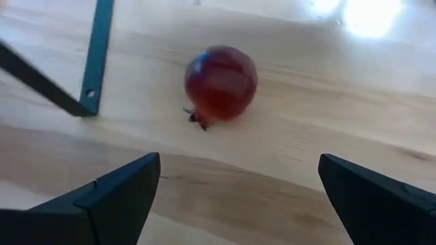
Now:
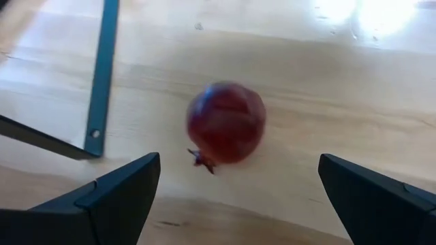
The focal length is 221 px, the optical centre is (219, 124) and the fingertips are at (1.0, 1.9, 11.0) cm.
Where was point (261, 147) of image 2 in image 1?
[250, 112]
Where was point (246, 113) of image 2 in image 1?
[241, 73]
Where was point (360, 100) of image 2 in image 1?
[341, 77]
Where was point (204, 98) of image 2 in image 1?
[202, 58]
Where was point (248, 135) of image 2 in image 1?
[242, 94]
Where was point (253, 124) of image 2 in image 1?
[247, 83]
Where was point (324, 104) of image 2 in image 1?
[309, 78]
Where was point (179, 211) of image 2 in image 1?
[170, 165]
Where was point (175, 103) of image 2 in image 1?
[172, 70]
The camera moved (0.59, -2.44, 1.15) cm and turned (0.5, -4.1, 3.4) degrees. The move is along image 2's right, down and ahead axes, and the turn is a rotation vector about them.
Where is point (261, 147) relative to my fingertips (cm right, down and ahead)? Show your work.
Same point in image 1: (250, 112)
Lens distortion: small
Corrected for the turn = (250, 112) rotated by (-0.5, 4.1, -3.4) degrees = (266, 111)
Shift in y = 111 - 147 = -36 px
Pixels from centre = 111 - 124 = -13 px
Depth = (focal length * move down - pixels from centre * move ahead) / shift = (221 * (-2.44) - (-13) * 1.15) / (-36) = (-539.24 - (-14.95)) / (-36) = -524.29 / (-36) = 14.6 cm
Right of the camera = (x - centre x) * depth / focal length = (261 - 219) * 14.6 / 221 = 2.8 cm
Down from the camera = (y - centre y) * depth / focal length = (147 - 124) * 14.6 / 221 = 1.5 cm
Offset = (right, down, depth) - fingertips = (2.8, 1.5, 14.6) - (1.0, 1.9, 11.0) = (1.8, -0.4, 3.6) cm
If I closed now, would that point be between the fingertips? no
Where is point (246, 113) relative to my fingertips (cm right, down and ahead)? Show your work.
Same point in image 1: (241, 73)
Lens distortion: small
Corrected for the turn = (241, 73) rotated by (-0.5, 4.1, -3.4) degrees = (254, 73)
Shift in y = 73 - 113 = -40 px
Pixels from centre = 73 - 124 = -51 px
Depth = (focal length * move down - pixels from centre * move ahead) / shift = (221 * (-2.44) - (-51) * 1.15) / (-40) = (-539.24 - (-58.65)) / (-40) = -480.59 / (-40) = 12.0 cm
Right of the camera = (x - centre x) * depth / focal length = (246 - 219) * 12.0 / 221 = 1.5 cm
Down from the camera = (y - centre y) * depth / focal length = (113 - 124) * 12.0 / 221 = -0.6 cm
Offset = (right, down, depth) - fingertips = (1.5, -0.6, 12.0) - (1.0, 1.9, 11.0) = (0.5, -2.5, 1.0) cm
If I closed now, would that point be between the fingertips? no
